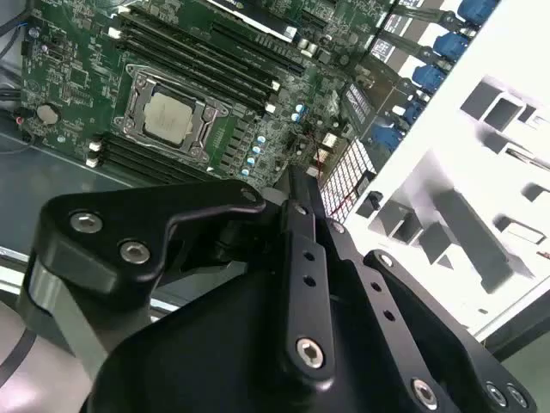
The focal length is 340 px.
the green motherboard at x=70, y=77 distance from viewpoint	32 cm
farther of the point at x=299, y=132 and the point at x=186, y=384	the point at x=299, y=132
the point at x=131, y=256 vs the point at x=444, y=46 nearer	the point at x=131, y=256
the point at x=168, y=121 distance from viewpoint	34 cm
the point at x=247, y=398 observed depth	6 cm
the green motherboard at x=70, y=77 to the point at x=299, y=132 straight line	23 cm
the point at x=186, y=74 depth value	32 cm
